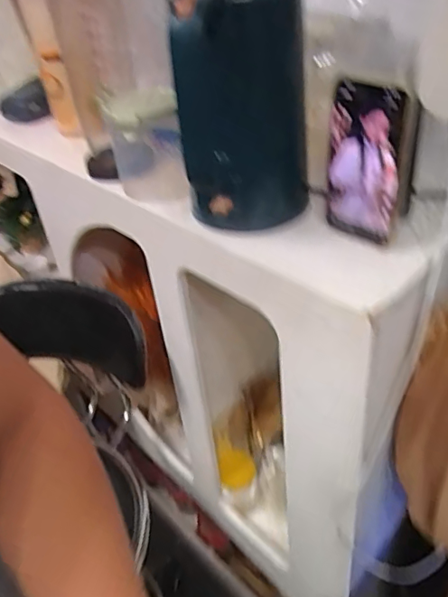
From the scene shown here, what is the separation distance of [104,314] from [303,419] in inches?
14.74

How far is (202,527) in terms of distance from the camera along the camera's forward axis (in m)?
1.27

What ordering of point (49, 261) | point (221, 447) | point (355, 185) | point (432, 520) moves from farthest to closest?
point (49, 261), point (221, 447), point (432, 520), point (355, 185)

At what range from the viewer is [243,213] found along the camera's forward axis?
55.5 centimetres

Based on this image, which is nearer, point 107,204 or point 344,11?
point 344,11

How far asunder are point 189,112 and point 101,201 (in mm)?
299

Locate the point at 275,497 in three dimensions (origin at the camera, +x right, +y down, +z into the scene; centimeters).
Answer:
(9.3, 36.1, 98.3)

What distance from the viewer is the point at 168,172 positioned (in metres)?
0.68

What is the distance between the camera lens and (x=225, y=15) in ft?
1.38

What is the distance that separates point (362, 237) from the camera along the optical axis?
517 millimetres

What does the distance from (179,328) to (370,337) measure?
13.13 inches

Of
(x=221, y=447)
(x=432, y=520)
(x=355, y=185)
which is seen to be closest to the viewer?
(x=355, y=185)

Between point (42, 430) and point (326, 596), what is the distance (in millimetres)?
685

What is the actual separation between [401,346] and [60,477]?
33.6cm

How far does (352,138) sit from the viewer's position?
46.6 centimetres

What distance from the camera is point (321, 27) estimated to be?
615 millimetres

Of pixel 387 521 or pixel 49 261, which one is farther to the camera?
pixel 49 261

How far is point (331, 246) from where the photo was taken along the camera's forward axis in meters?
0.53

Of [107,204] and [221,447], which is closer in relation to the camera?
[107,204]

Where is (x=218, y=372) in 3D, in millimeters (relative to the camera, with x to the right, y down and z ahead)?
(-11, 132, 952)

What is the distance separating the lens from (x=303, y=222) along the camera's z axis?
55.5cm

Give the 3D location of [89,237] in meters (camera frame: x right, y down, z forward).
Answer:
(-0.273, -0.125, 1.033)

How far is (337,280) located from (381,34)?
30.9 cm
